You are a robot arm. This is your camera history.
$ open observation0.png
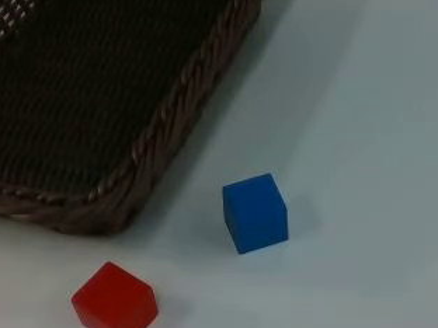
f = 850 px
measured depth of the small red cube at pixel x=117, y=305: 432 mm
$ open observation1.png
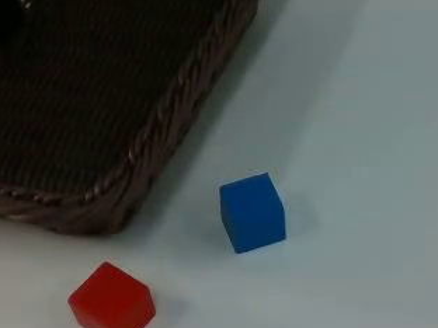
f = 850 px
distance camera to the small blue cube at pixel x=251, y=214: 461 mm
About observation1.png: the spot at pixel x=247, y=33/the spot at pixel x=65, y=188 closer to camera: the spot at pixel x=65, y=188
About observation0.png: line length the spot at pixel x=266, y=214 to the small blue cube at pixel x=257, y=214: 5 mm
